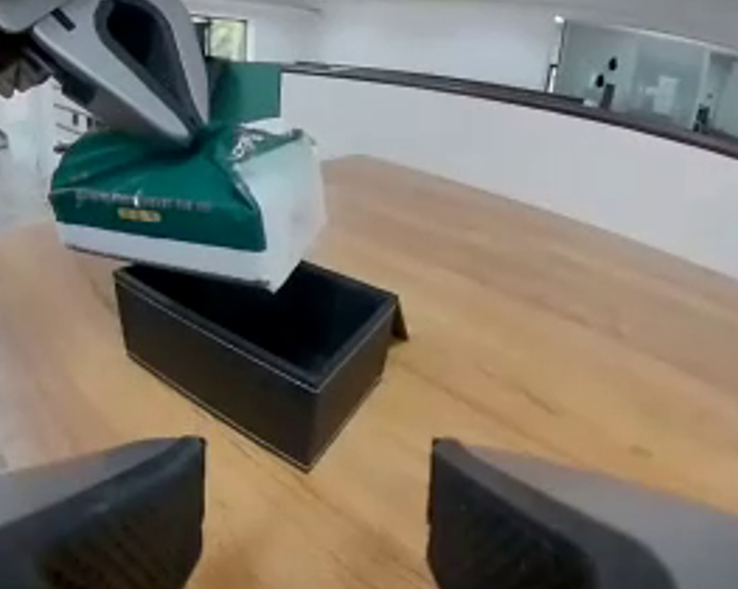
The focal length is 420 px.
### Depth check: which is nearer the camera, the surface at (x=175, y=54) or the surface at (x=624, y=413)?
Looks like the surface at (x=175, y=54).

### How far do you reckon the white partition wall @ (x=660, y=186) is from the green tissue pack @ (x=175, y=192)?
The distance is about 95.6 cm.

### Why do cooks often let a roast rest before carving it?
Resting helps the meat keep more of its juices when it is cut.

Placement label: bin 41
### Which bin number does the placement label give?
The label gives bin 41.

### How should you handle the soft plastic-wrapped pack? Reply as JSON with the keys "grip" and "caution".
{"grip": "gentle but secure", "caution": "avoid squeezing hard enough to tear the plastic wrap or crush the contents"}

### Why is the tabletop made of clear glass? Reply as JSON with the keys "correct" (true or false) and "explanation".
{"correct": false, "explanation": "The tabletop is not clear glass; it has a light brown wood-grain surface."}

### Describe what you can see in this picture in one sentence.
A gripper holds a green and white soft pack above an open black box on a wooden table, with another pair of gripper fingers in the foreground.

